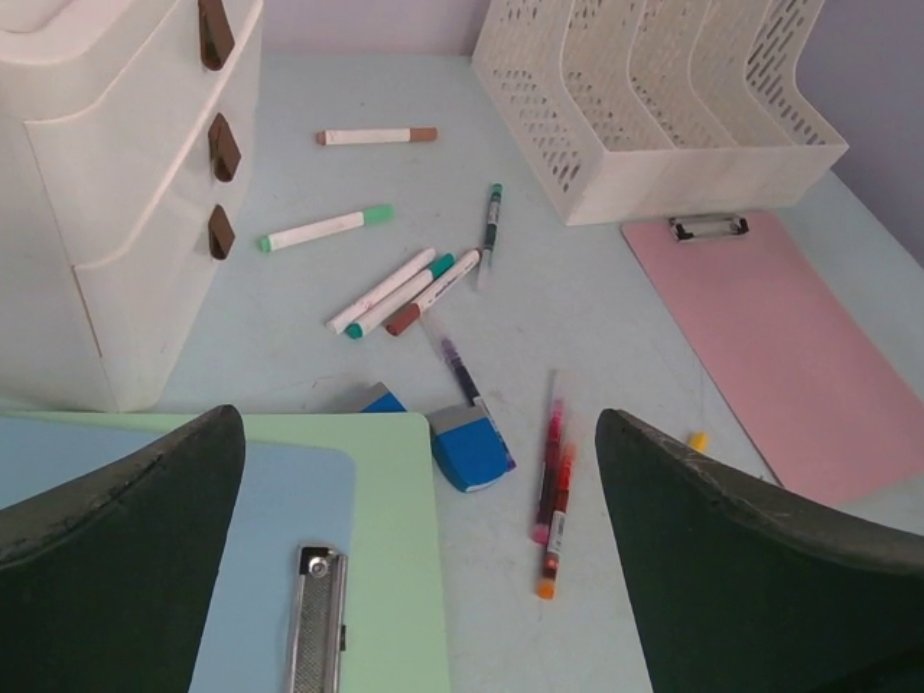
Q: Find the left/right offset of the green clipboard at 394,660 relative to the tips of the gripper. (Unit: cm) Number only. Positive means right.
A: -1.4
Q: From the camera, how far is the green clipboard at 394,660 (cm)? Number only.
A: 35.4
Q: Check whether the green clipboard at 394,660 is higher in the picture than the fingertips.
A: no
